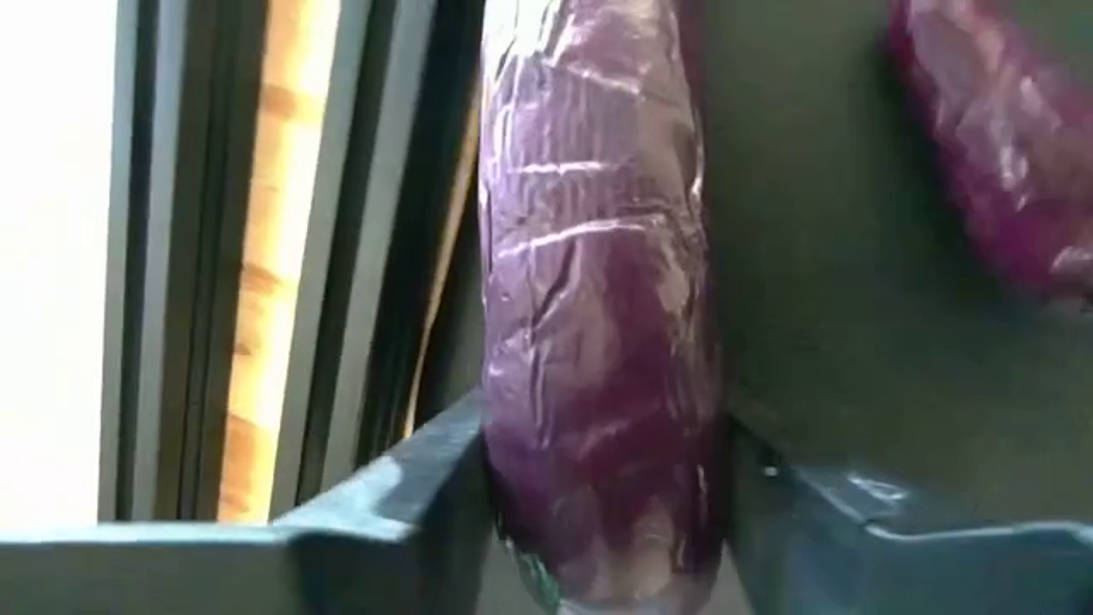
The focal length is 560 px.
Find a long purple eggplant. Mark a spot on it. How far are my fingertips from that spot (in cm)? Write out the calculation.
Where the fingertips would meet: at (602, 410), depth ≈ 11.0 cm
Long purple eggplant: at (602, 373), depth ≈ 7.3 cm
Forward = object depth - fingertip depth = 7.3 - 11.0 = -3.7 cm
Right of the fingertips ≈ -0.3 cm
Down from the fingertips ≈ -1.1 cm
Distance = √(forward² + right² + down²) = √((-3.7)² + (-0.3)² + (-1.1)²) = 3.9 cm
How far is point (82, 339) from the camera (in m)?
0.161
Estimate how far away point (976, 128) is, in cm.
8.2
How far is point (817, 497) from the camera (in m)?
0.065
